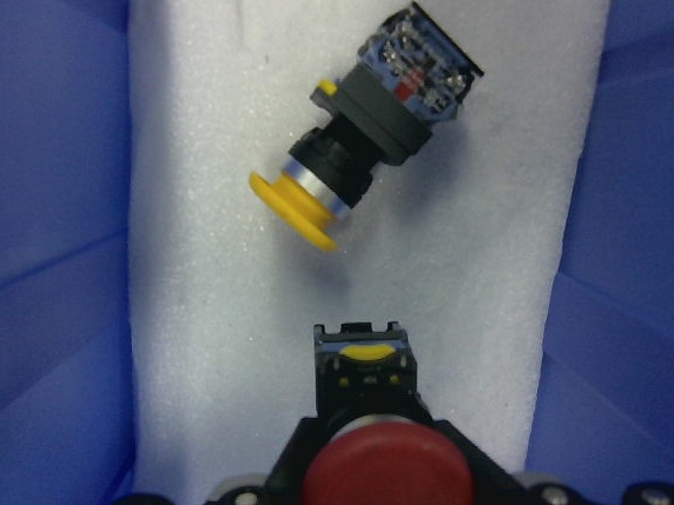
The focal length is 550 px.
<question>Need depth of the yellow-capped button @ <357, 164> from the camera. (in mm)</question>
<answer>178 mm</answer>
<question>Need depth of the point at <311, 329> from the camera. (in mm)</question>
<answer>214 mm</answer>
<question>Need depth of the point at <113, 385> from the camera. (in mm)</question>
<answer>209 mm</answer>
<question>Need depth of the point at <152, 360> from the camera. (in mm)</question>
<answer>213 mm</answer>
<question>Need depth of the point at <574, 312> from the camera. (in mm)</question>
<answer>201 mm</answer>
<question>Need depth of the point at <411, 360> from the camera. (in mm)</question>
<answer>145 mm</answer>
